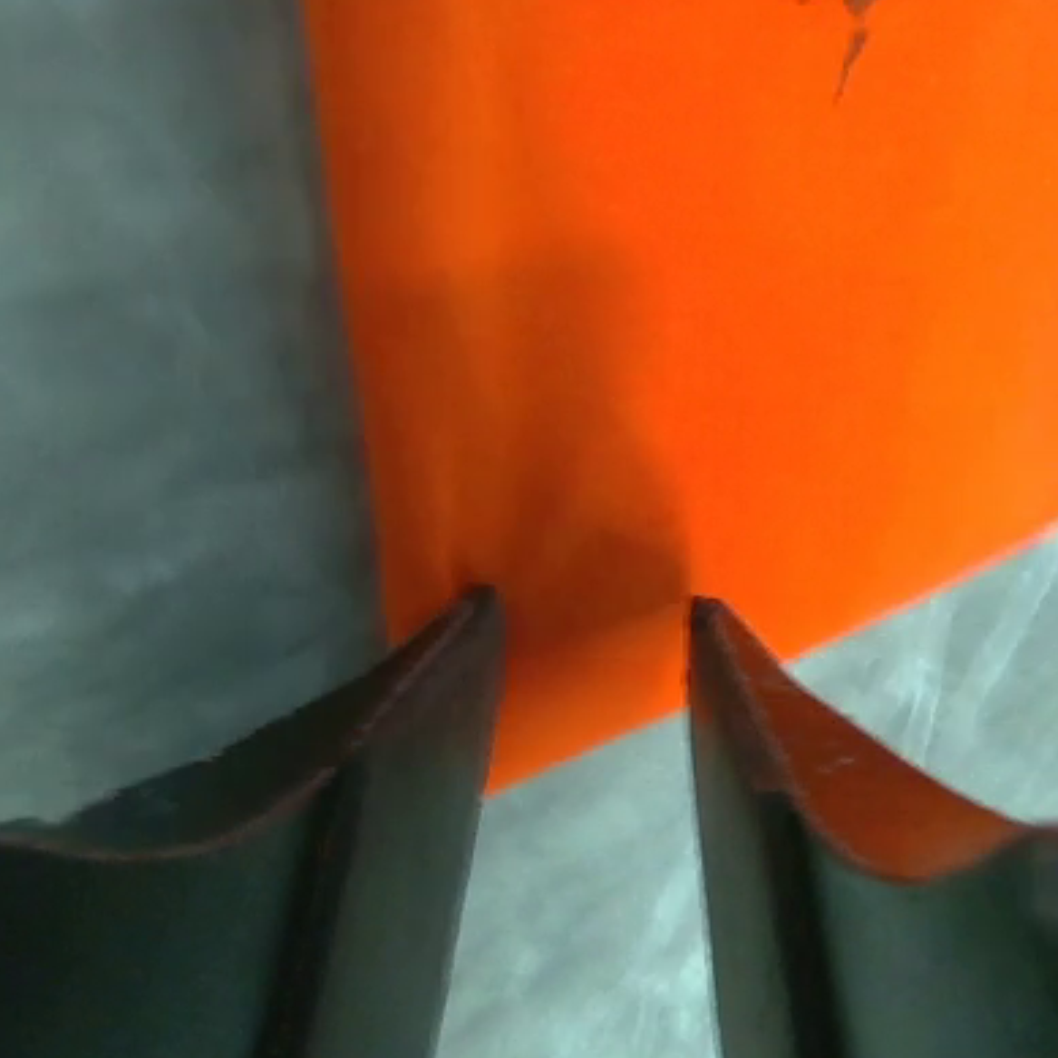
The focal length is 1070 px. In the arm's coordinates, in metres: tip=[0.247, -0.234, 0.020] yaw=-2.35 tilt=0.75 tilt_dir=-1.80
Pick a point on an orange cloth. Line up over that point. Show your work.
Orange cloth: at (768, 159)
Where the gripper would land: (546, 591)
Error right in the image ≈ 0.036 m
Error up in the image ≈ 0.058 m
Image right, in the arm's axes = (cos(yaw), sin(yaw)) = (cos(-2.35), sin(-2.35)) = (-0.703, -0.711)
Image up, in the arm's axes = (-sin(yaw), cos(yaw)) = (0.711, -0.703)
Move = error right * image right + error up * image up = 0.036 * (-0.703, -0.711) + 0.058 * (0.711, -0.703) = (0.016, -0.066) m
New position = tip + move = (0.247, -0.234) + (0.016, -0.066) = (0.263, -0.300) m
Distance to move = sqrt(0.016^2 + (-0.066)^2) = 0.068 m
Lined up before the move (within 0.02 m)? 0.068 >= 0.02, so no
